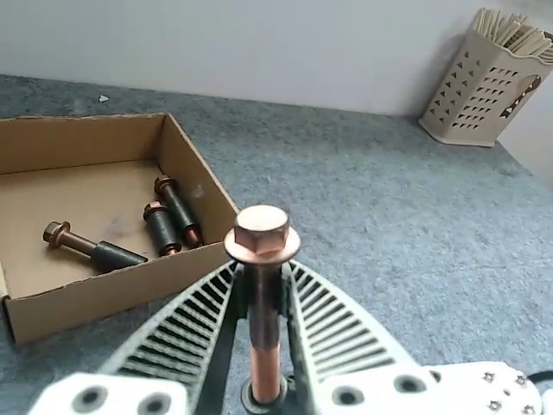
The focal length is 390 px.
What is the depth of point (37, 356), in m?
0.225
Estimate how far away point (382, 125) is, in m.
0.610
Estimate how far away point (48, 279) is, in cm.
25.8
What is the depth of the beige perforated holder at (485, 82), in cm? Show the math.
Real size: about 15.4 cm
Opposite edges: (457, 143), (509, 51)
Size in pixels = sqrt((509 - 457)^2 + (143 - 51)^2) = 106 px
Distance from the camera = focal length * real size / size in pixels = 390 * 15.4 / 106 = 56.7 cm
